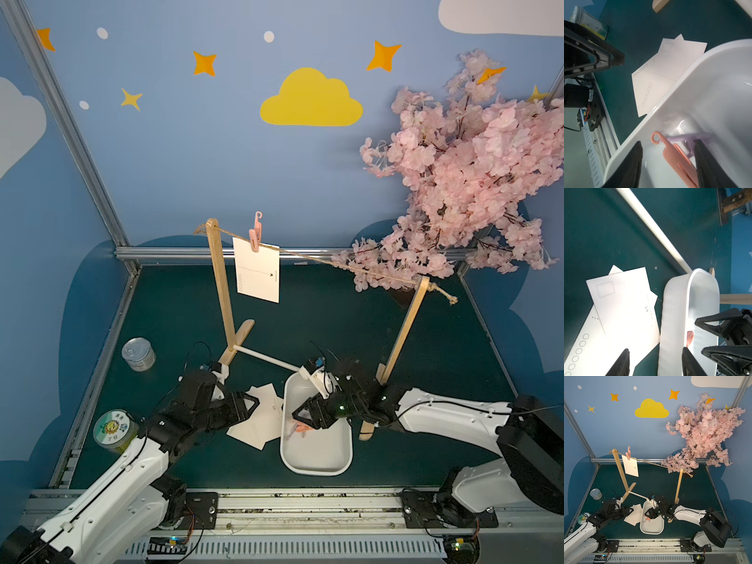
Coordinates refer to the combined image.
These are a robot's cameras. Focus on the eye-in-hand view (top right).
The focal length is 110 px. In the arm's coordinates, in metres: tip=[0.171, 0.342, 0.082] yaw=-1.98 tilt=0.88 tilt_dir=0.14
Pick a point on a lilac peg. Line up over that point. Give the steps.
Lilac peg: at (679, 138)
Where the gripper would land: (666, 148)
Offset right in the image ≈ -0.011 m (as if seen from straight overhead; perspective puts the point's pixel right of the landing spot)
Offset up in the image ≈ 0.001 m
Image right, in the arm's axes = (cos(yaw), sin(yaw)) = (cos(-1.98), sin(-1.98)) = (-0.398, -0.917)
Image up, in the arm's axes = (-sin(yaw), cos(yaw)) = (0.917, -0.398)
Move = offset right × image right + offset up × image up = -0.011 × (-0.398, -0.917) + 0.001 × (0.917, -0.398) = (0.005, 0.010) m
Goal = tip + move = (0.171, 0.342) + (0.005, 0.010) = (0.176, 0.352) m
Distance to move = √(0.005² + 0.010²) = 0.011 m
Lined up before moving (within 0.02 m)? 0.011 < 0.02, so yes
